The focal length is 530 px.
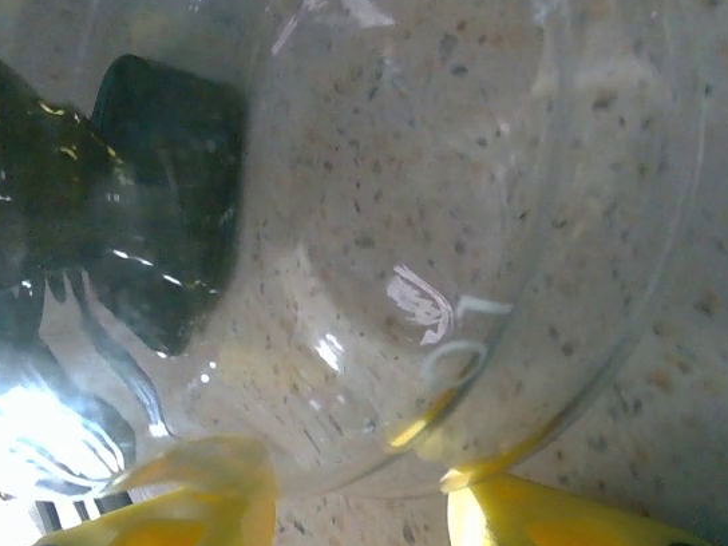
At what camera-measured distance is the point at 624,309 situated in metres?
0.08

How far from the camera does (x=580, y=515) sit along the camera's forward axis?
2.74 inches

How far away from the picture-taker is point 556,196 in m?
0.09

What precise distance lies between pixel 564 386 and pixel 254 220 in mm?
102

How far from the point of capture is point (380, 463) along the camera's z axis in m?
0.12

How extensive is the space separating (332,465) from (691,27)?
0.12 meters

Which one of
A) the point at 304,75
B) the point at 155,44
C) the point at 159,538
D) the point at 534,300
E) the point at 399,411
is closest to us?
the point at 159,538

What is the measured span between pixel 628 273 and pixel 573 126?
0.03m

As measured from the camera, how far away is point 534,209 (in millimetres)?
88

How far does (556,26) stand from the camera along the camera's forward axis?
3.43 inches

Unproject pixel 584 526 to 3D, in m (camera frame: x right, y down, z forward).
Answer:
(0.029, 0.034, 0.069)

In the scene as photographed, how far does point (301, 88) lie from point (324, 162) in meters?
0.02

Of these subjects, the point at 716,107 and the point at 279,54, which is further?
the point at 279,54

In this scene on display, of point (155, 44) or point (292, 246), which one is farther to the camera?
point (155, 44)

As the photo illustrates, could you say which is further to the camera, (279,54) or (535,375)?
(279,54)

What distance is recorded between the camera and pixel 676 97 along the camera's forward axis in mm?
75

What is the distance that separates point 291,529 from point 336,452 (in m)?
0.02

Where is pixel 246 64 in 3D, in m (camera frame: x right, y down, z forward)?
(-0.035, -0.062, 0.158)

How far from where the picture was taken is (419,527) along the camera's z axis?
101mm

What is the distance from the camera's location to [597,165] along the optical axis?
82 millimetres

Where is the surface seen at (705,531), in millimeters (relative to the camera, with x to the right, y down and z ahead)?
(47, 35, 70)

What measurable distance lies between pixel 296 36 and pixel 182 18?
0.188ft

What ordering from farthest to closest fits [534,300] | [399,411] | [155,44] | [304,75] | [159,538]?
[155,44], [304,75], [399,411], [534,300], [159,538]
